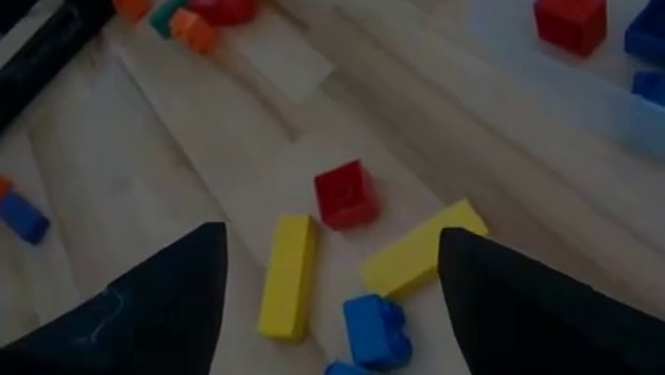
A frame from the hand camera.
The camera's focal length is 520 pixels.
viewer distance to the yellow bar at 286,278 (meters)	0.316
distance from camera to pixel 452,276 (meters)	0.102
range to pixel 316,69 (meters)	0.393
measured depth of pixel 653,190 (meters)	0.265
farther target (pixel 166,187, pixel 614,264)	pixel 166,187
